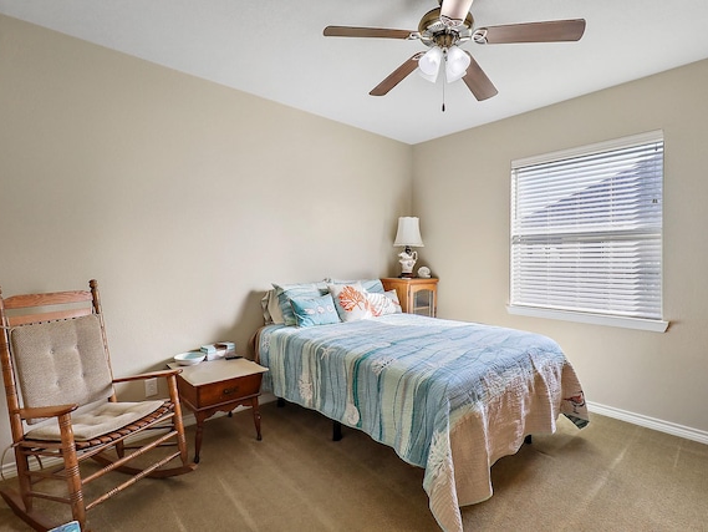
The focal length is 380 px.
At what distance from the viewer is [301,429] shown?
275 centimetres

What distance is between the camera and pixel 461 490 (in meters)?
1.71

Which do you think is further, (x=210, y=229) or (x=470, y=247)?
(x=470, y=247)

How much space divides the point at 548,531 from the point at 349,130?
352cm

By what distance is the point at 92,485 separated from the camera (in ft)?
6.92

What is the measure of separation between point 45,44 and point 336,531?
10.3 ft

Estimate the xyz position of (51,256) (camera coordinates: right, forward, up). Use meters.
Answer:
(-1.82, 2.31, 0.06)

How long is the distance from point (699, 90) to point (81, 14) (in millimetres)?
3902

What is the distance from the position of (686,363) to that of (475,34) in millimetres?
2621

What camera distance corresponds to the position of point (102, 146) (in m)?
2.48

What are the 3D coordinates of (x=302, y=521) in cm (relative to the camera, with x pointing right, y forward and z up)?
(-24, 179, -121)

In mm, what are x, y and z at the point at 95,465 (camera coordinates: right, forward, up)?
(-1539, 2281, -1187)

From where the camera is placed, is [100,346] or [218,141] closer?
[100,346]

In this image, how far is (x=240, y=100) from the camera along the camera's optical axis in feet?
10.2

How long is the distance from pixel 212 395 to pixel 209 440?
46 centimetres

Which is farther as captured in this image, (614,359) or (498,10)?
(614,359)

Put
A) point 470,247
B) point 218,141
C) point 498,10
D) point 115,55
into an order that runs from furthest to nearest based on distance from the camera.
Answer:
point 470,247 > point 218,141 > point 115,55 > point 498,10

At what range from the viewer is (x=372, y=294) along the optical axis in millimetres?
3520

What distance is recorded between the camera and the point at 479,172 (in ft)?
12.5

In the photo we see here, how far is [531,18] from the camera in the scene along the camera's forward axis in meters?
2.10

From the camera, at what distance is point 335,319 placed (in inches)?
123

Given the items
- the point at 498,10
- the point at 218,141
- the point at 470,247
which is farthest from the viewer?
the point at 470,247

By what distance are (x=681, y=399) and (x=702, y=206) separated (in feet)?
4.43
